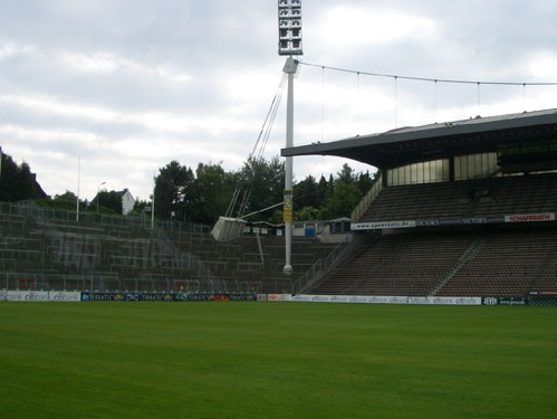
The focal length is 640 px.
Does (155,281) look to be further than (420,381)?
Yes

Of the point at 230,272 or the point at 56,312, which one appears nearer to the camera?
the point at 56,312

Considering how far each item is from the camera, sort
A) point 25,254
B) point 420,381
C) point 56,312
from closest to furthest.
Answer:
point 420,381 → point 56,312 → point 25,254

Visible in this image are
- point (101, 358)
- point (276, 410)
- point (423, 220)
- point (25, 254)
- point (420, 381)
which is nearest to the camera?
point (276, 410)

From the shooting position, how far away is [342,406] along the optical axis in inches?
372

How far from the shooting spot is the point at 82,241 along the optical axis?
6011cm

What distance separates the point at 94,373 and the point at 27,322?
531 inches

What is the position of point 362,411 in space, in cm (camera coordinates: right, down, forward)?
(120, 290, 909)

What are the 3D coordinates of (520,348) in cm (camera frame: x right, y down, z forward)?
(665, 380, 1741)

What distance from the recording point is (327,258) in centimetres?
6907

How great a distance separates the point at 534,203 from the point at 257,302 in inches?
1108

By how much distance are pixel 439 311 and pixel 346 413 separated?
110ft

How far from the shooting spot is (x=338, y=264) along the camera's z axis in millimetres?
69306

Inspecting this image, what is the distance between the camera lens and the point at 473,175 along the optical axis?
6978 centimetres

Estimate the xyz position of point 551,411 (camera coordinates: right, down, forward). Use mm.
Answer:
(3940, 2911, 9122)

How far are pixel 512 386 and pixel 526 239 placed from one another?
5315cm

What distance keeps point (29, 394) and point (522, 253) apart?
180 ft

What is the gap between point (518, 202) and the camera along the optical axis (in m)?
62.3

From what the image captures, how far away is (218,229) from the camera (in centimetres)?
7238

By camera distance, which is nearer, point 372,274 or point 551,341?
point 551,341

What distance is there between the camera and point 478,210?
63.9 m

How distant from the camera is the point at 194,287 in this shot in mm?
60946

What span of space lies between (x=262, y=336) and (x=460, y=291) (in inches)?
1491
